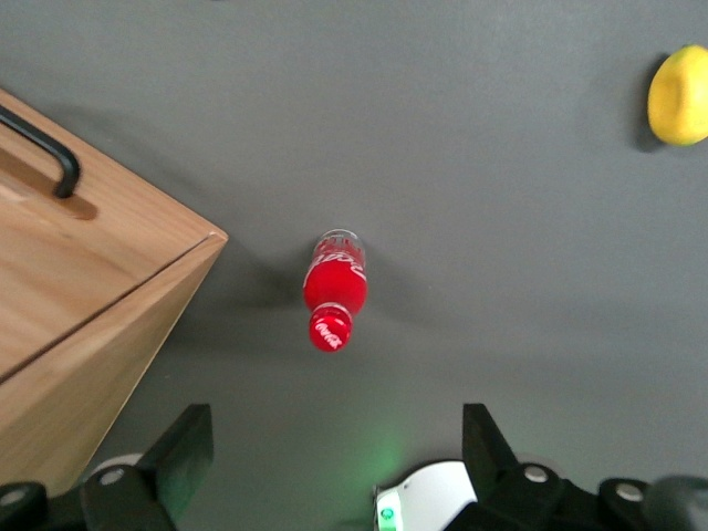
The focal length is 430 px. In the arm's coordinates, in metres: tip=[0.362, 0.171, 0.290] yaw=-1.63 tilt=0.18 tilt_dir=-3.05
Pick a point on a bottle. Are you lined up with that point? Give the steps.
Bottle: pixel (335, 279)
Going straight down, the gripper lands at: (340, 249)
Error right in the image ~ -0.004 m
Error up in the image ~ -0.013 m
Image right, in the arm's axes = (cos(yaw), sin(yaw)) = (cos(-1.63), sin(-1.63)) = (-0.059, -0.998)
Image up, in the arm's axes = (-sin(yaw), cos(yaw)) = (0.998, -0.059)
Move = error right * image right + error up * image up = -0.004 * (-0.059, -0.998) + (-0.013) * (0.998, -0.059) = (-0.013, 0.005) m
Goal = tip + move = (0.362, 0.171) + (-0.013, 0.005) = (0.349, 0.176) m
Distance to move = sqrt((-0.013)**2 + 0.005**2) = 0.014 m
Lined up (within 0.02 m)? 0.014 < 0.02, so yes
